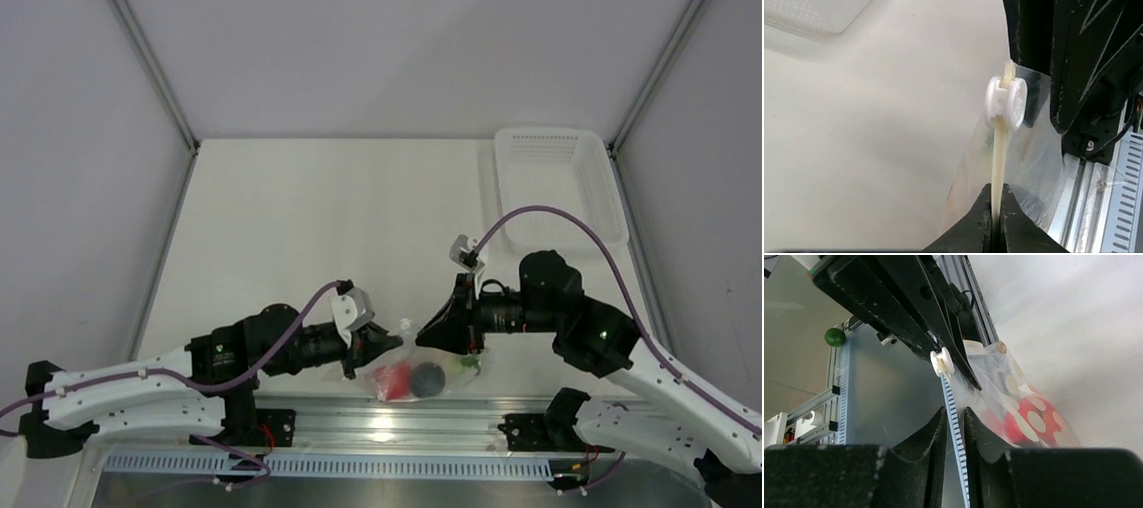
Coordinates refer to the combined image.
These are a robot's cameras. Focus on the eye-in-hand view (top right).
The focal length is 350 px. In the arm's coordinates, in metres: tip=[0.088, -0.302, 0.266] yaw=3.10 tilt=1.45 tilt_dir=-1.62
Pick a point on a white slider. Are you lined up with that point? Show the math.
White slider: pixel (1005, 101)
Going straight down, the gripper lands at: (995, 192)
Gap right in the image ≈ -0.002 m
Gap up in the image ≈ 0.007 m
Image right, in the arm's axes = (cos(yaw), sin(yaw)) = (cos(3.10), sin(3.10)) = (-0.999, 0.042)
Image up, in the arm's axes = (-sin(yaw), cos(yaw)) = (-0.042, -0.999)
Move = gap right × image right + gap up × image up = -0.002 × (-0.999, 0.042) + 0.007 × (-0.042, -0.999) = (0.002, -0.007) m
Goal = tip + move = (0.088, -0.302) + (0.002, -0.007) = (0.090, -0.309) m
Length of the move = √(0.002² + (-0.007)²) = 0.007 m
Lined up (within 0.02 m)? 0.007 < 0.02, so yes
